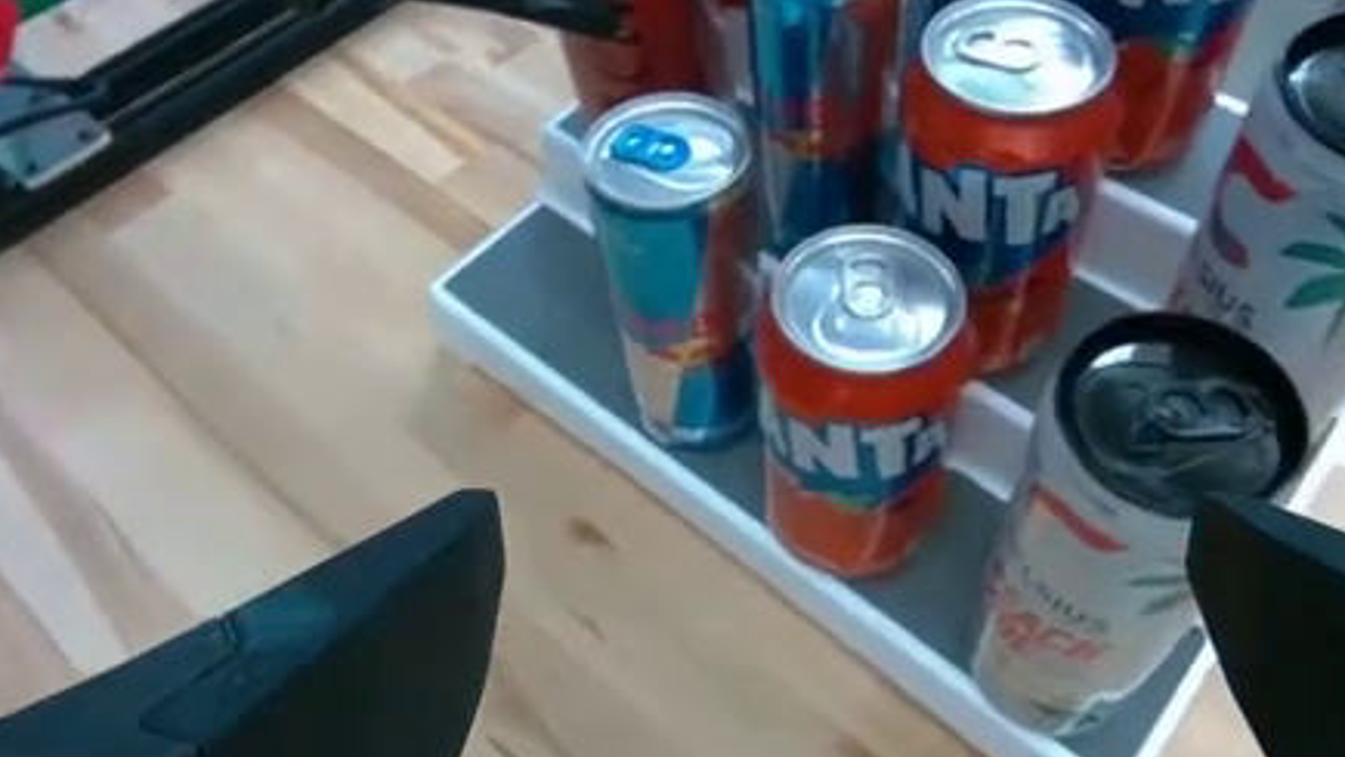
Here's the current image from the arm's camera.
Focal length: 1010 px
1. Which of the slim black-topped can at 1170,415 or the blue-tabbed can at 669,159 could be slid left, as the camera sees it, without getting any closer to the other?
the blue-tabbed can
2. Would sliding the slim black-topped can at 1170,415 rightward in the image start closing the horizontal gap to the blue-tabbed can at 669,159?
no
